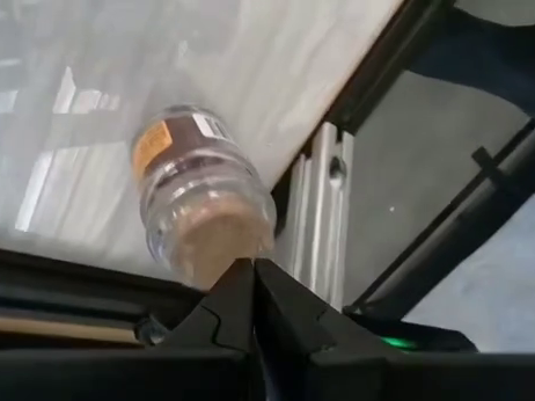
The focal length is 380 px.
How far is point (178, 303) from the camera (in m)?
0.201
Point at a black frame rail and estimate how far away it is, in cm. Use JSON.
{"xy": [383, 67], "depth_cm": 15.7}
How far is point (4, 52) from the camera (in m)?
0.118
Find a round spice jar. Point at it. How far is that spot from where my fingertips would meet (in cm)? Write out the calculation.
Where the fingertips would meet: pixel (256, 277), depth ~ 11.0 cm
Round spice jar: pixel (195, 190), depth ~ 10.8 cm
Ahead = object depth - fingertip depth = 10.8 - 11.0 = -0.2 cm
Right of the fingertips ~ -1.8 cm
Down from the fingertips ~ -2.5 cm
Distance = sqrt(ahead**2 + right**2 + down**2) = sqrt((-0.2)**2 + (-1.8)**2 + (-2.5)**2) = 3.1 cm
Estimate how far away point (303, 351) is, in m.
0.061
